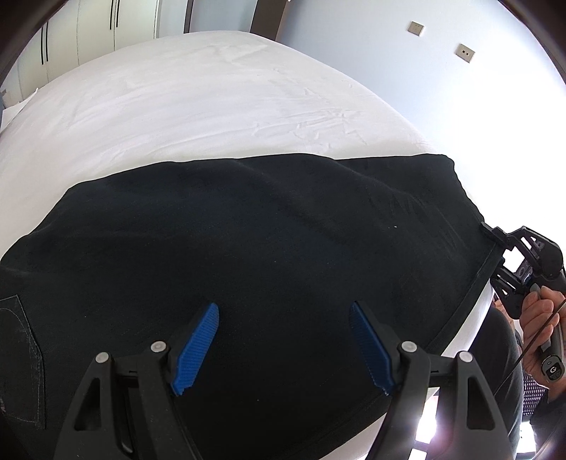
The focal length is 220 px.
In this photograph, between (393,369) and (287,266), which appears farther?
(287,266)

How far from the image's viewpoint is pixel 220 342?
112 mm

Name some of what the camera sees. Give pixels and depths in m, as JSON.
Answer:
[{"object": "white bed", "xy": [198, 106], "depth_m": 0.236}]

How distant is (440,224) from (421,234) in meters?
0.051

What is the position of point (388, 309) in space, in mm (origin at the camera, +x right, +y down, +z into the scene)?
(82, 51, 148)

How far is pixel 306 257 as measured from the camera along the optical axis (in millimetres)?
152

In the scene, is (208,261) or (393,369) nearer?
(393,369)

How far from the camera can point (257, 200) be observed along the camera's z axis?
0.165 metres

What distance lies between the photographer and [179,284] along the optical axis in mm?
123

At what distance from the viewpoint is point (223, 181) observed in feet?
0.545

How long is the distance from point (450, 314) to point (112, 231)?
0.299 meters

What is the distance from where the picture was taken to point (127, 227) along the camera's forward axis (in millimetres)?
129

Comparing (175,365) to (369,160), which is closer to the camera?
(175,365)

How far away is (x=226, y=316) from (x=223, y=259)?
0.122 ft

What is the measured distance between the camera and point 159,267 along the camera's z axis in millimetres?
124

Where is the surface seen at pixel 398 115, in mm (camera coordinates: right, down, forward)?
(265, -297, 384)

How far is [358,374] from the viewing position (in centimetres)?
11.7

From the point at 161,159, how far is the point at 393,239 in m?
0.237
